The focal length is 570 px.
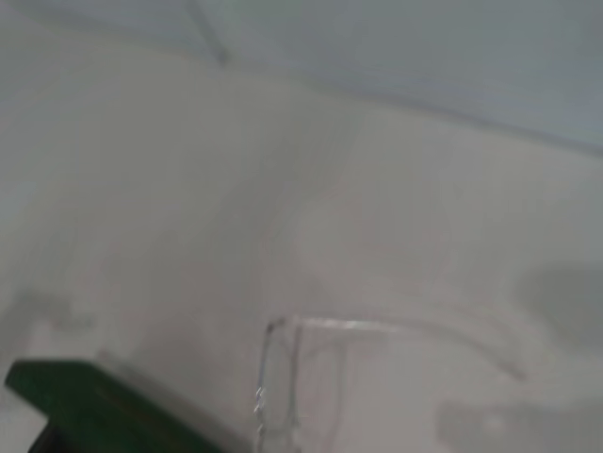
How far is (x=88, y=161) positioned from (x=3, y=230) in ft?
0.318

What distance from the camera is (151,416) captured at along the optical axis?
35.4 centimetres

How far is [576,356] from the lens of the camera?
1.098 ft

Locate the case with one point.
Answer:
(105,405)

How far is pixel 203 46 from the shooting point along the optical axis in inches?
21.57

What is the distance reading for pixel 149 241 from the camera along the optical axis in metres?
0.468

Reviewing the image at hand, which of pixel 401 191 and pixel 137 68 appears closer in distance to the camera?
pixel 401 191

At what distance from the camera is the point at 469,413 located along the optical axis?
1.095 ft

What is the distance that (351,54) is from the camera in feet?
1.429

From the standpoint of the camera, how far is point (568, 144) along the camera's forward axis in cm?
40.7

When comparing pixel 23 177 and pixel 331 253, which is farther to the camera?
pixel 23 177

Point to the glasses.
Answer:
(284, 373)

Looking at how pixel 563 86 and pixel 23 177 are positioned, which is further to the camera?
pixel 23 177

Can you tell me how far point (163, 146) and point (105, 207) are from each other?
7.5 centimetres

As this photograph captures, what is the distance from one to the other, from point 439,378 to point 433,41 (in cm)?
21.6

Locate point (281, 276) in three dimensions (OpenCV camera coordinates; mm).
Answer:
(-19, 35, 416)

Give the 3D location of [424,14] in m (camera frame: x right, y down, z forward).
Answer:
(0.073, -0.133, 0.359)

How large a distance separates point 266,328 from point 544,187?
0.216 meters

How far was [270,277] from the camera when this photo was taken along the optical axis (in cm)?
41.7
